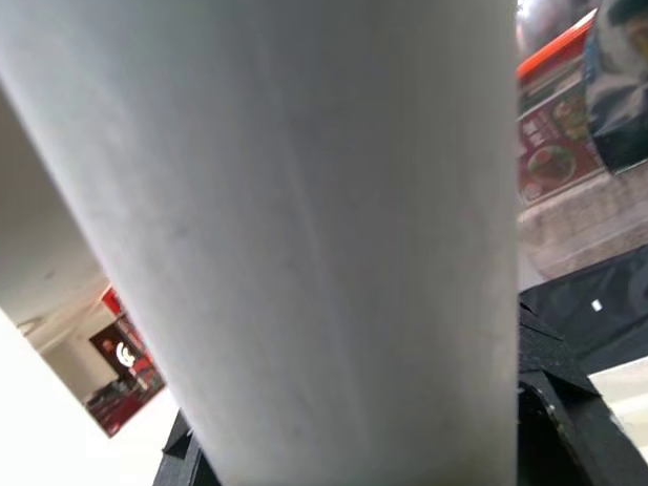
Query: In this picture, how far from the camera is pixel (355, 397)?
Result: 2.2 in
Query: What's the distance between pixel (427, 35) and pixel (391, 18)?
Result: 0.2 in
Query: What's the extra depth of pixel (638, 345) beyond pixel (391, 18)?
Result: 13.8 in
Query: Depth of pixel (395, 30) from the viewer?
Result: 1.6 in
Query: how far is it pixel (355, 397) to pixel (291, 370)
Result: 0.4 in
Query: Give me the range from the camera to pixel (296, 275).
Result: 1.9 in
Query: I want to know how far pixel (427, 35) is from the camera.
Result: 1.7 in
